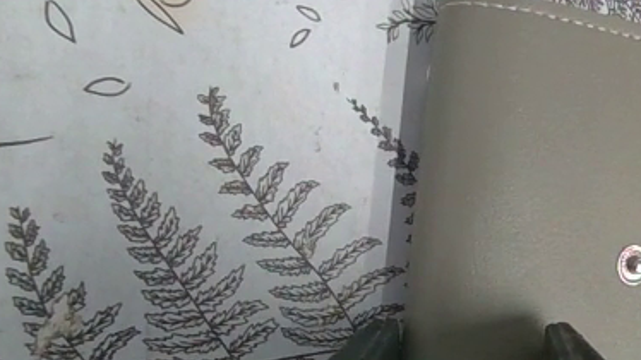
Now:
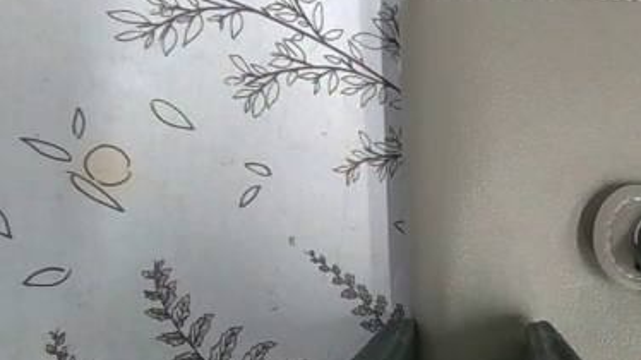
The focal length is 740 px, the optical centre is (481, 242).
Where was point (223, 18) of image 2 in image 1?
out of view
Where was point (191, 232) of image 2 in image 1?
[244, 63]
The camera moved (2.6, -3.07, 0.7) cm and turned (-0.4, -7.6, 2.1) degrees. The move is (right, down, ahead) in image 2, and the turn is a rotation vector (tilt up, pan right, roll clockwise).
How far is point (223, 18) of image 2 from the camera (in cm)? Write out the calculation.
Match in image 1: out of view, so can't triangulate
Depth by eye: about 13.7 cm
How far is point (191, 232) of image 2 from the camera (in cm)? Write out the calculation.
Match in image 1: (244, 63)
Lens distortion: small
Without the rotation = (244, 63) rotated by (0.4, 7.6, -2.1) degrees = (342, 70)
Shift in y = 70 - 232 = -162 px
Pixels from centre = 70 - 242 = -172 px
Depth = (focal length * move down - pixels from centre * move ahead) / shift = (740 * (-3.07) - (-172) * 0.7) / (-162) = (-2271.8 - (-120.4)) / (-162) = -2151.4 / (-162) = 13.3 cm
